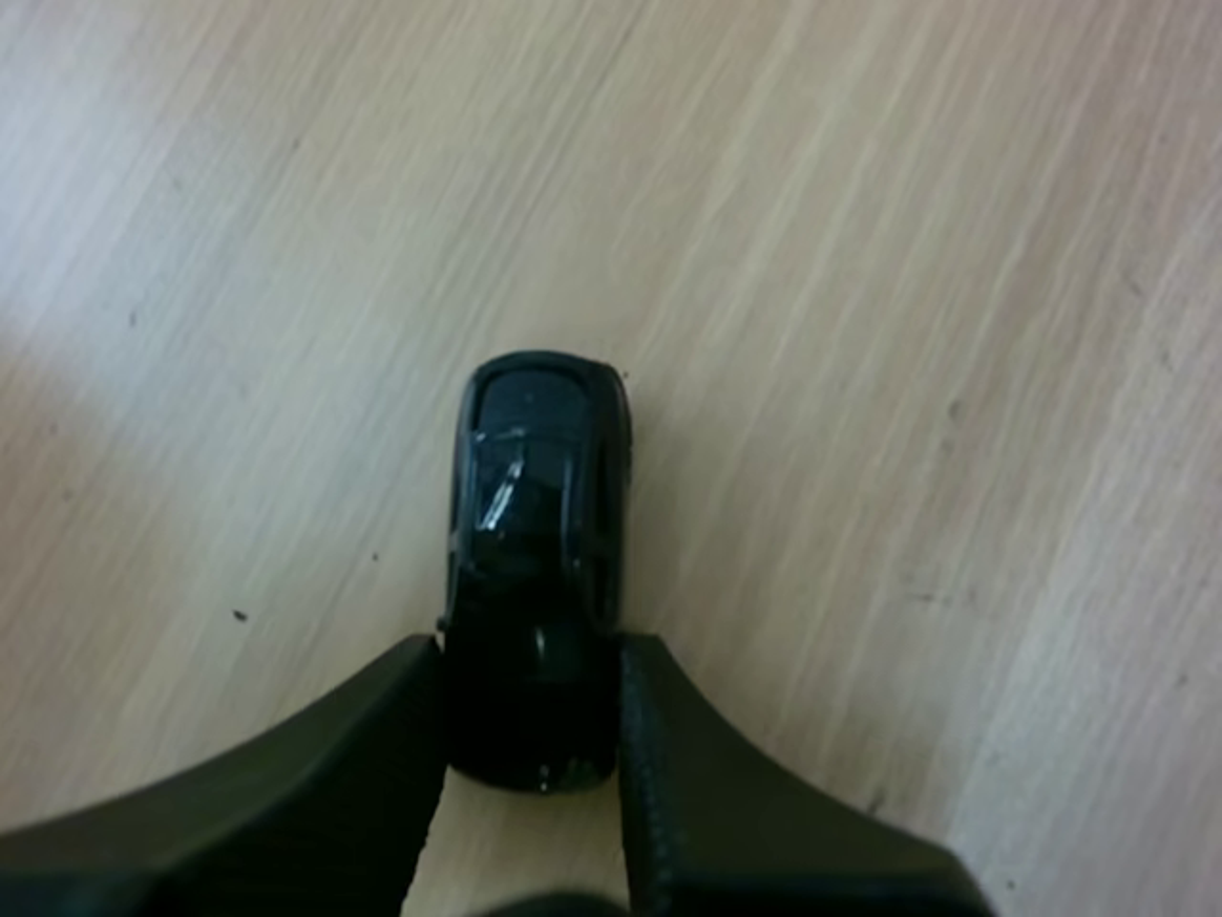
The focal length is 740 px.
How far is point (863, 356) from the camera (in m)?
0.129
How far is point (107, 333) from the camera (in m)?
0.143
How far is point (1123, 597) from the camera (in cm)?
12.1
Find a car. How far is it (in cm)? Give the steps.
Pixel: (539, 514)
Edge pixels: (523, 789), (543, 352)
Span in the image = √((543 - 523)² + (789 - 352)²) = 437 px
Actual span ≈ 6.6 cm
Distance from the camera = focal length · actual span / span in the image = 740 · 6.6 / 437 = 11.2 cm
